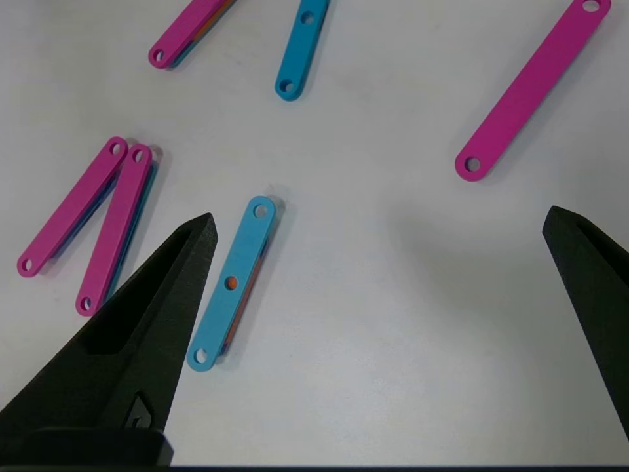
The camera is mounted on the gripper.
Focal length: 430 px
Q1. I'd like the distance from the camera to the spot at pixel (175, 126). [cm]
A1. 32.5cm.

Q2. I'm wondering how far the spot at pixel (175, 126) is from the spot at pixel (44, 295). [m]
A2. 0.165m.

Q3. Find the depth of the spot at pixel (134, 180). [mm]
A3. 315mm.

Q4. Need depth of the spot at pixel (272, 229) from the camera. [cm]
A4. 28.7cm.

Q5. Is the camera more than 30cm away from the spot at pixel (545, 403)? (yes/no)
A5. No.

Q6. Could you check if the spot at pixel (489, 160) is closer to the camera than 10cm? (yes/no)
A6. No.

